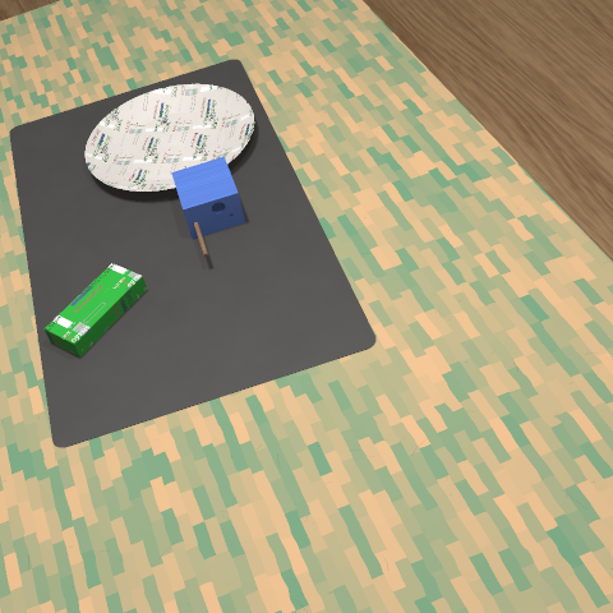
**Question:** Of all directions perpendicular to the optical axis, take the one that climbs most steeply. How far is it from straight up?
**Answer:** 45°

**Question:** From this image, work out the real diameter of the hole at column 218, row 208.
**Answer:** 0.016 m

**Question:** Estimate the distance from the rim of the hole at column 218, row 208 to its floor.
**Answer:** 0.015 m

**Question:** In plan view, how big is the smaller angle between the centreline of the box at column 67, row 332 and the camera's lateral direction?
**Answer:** 55°

